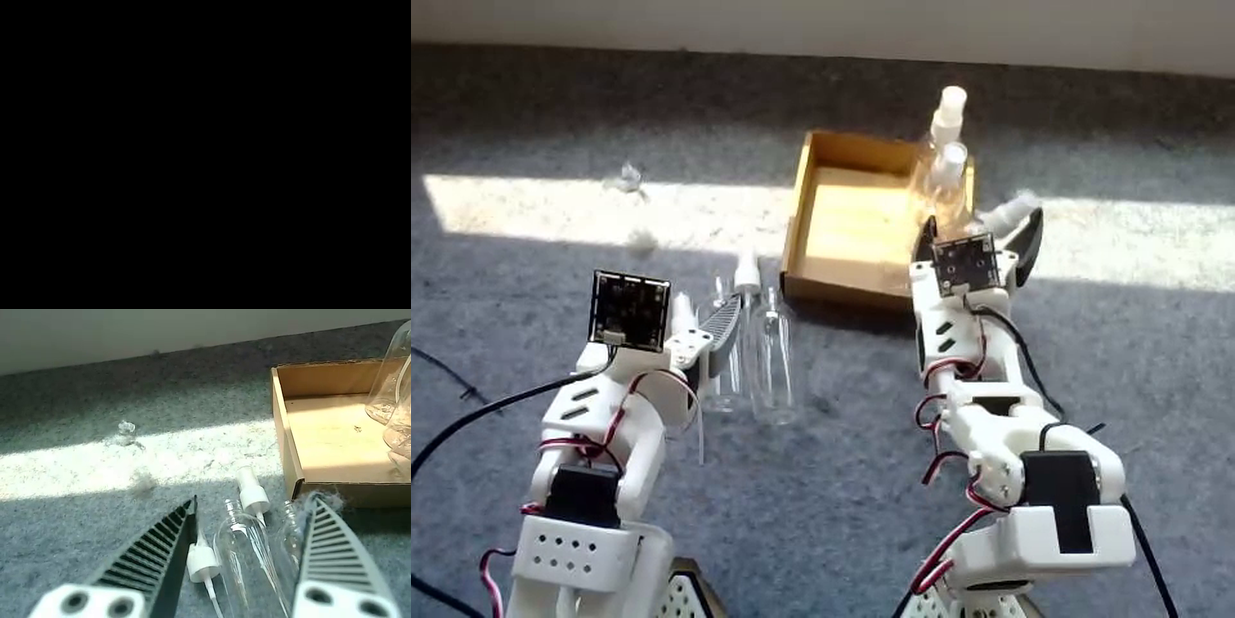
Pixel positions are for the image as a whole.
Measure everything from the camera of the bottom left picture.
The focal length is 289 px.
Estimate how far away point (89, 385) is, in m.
0.388
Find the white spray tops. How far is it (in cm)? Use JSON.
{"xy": [253, 492], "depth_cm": 23.7}
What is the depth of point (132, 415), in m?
0.343
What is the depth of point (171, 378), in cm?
38.3
